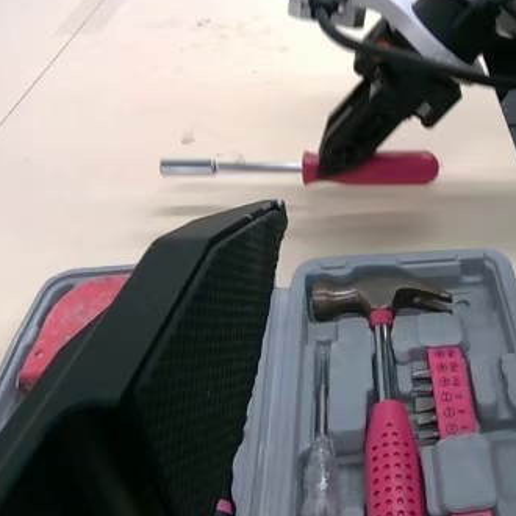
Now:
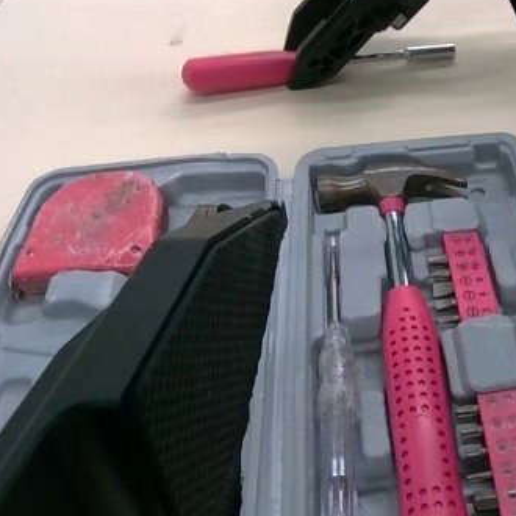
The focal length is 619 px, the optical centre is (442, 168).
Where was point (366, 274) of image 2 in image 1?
[353, 387]
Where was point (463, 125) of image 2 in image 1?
[452, 236]
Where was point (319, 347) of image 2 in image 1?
[305, 461]
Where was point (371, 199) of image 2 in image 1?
[362, 310]
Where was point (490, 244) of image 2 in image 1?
[471, 360]
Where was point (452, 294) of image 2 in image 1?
[433, 410]
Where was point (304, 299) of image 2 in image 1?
[293, 411]
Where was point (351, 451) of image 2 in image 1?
out of view
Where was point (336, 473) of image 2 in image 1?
out of view
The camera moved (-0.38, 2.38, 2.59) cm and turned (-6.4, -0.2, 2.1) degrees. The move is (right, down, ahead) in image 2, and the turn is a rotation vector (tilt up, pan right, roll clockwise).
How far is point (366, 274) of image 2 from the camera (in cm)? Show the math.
Match in image 1: (353, 387)
Lens distortion: small
Without the rotation = (353, 387) rotated by (6.4, 0.2, -2.1) degrees = (365, 315)
Shift in y = 315 - 274 = 41 px
Pixels from centre = 315 - 168 = 147 px
Depth = (focal length * move down - pixels from centre * move ahead) / shift = (619 * 2.38 - 147 * 2.59) / 41 = (1473.22 - 380.73) / 41 = 1092.49 / 41 = 26.6 cm
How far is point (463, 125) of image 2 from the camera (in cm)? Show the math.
Match in image 1: (452, 236)
Lens distortion: small
Without the rotation = (452, 236) rotated by (6.4, 0.2, -2.1) degrees = (455, 166)
Shift in y = 166 - 125 = 41 px
Pixels from centre = 166 - 168 = -2 px
Depth = (focal length * move down - pixels from centre * move ahead) / shift = (619 * 2.38 - (-2) * 2.59) / 41 = (1473.22 - (-5.18)) / 41 = 1478.4 / 41 = 36.1 cm
